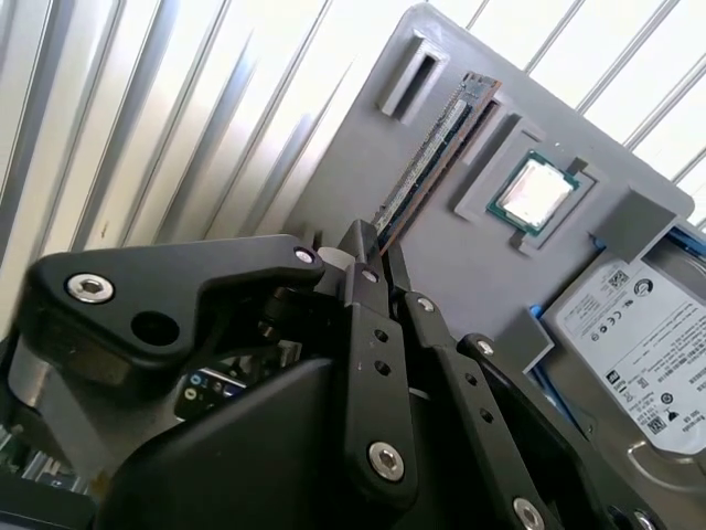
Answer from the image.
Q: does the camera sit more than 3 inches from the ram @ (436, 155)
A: yes
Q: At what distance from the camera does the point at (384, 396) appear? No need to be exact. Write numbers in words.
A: three inches
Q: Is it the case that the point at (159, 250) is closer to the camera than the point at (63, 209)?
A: yes
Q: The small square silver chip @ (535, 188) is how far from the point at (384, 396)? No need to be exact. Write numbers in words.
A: eight inches
